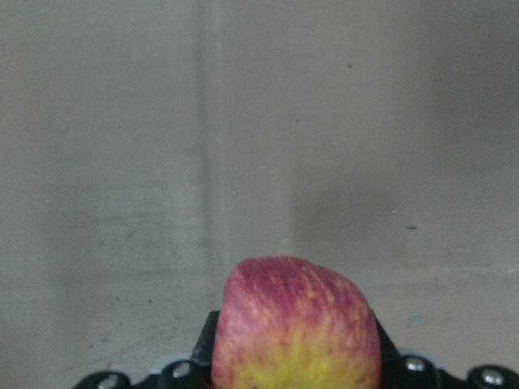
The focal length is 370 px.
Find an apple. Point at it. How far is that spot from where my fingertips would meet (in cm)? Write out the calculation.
Where the fingertips would meet: at (289, 332), depth ≈ 16.0 cm
Apple: at (296, 327), depth ≈ 11.3 cm
Forward = object depth - fingertip depth = 11.3 - 16.0 = -4.7 cm
Right of the fingertips ≈ -0.1 cm
Down from the fingertips ≈ -1.9 cm
Straight-line distance = √(forward² + right² + down²) = √((-4.7)² + (-0.1)² + (-1.9)²) = 5.1 cm
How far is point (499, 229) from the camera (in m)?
0.24
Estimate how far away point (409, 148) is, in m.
0.24
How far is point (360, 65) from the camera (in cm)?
24.2
